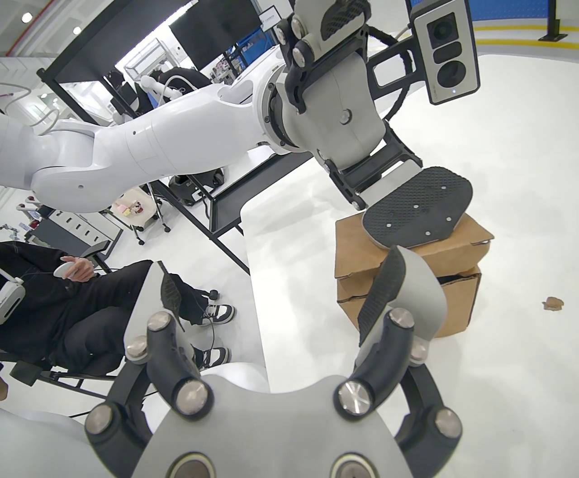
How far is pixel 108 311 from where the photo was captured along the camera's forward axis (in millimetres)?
631

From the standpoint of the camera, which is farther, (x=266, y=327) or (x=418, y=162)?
(x=266, y=327)

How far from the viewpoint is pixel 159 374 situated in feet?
0.208

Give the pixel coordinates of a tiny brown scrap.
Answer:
[553,303]

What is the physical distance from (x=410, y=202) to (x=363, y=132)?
0.053m

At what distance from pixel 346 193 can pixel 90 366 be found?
90.0 centimetres

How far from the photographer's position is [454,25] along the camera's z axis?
0.122 m

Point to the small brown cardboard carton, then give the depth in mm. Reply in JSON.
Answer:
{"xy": [456, 303], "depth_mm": 140}

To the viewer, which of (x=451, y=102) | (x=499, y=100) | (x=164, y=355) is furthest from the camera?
(x=451, y=102)

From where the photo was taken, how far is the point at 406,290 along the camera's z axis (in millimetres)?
77

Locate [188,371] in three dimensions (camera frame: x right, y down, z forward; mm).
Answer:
(-28, 40, 65)

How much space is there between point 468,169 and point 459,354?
21.7 cm

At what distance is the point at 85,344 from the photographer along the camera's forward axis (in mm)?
605

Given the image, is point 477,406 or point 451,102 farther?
point 451,102

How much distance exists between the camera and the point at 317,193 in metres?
0.367

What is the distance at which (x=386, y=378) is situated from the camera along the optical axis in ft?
0.197

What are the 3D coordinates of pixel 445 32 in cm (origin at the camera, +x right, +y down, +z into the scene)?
(10.7, -13.5, 12.6)

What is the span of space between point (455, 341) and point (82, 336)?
34.44 inches

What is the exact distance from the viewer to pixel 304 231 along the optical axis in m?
0.327
